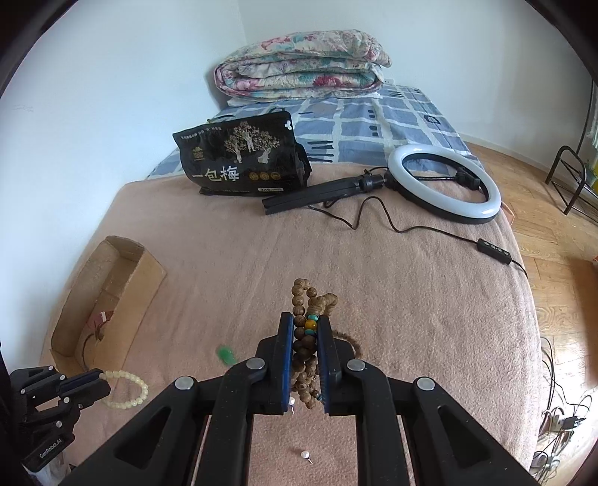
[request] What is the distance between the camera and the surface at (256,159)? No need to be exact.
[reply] 34 cm.
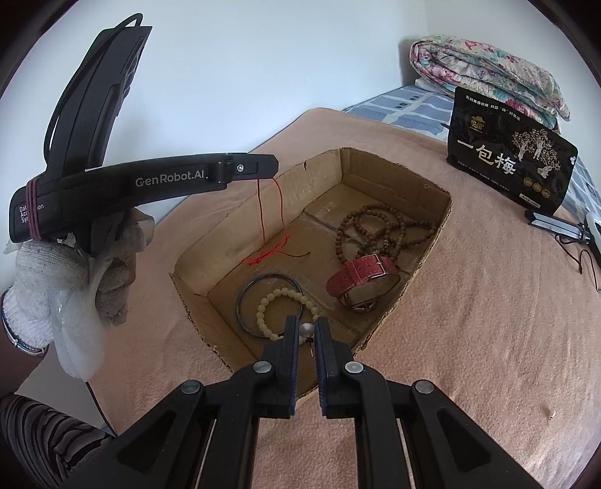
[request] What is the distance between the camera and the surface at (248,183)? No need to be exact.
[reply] 36 cm.
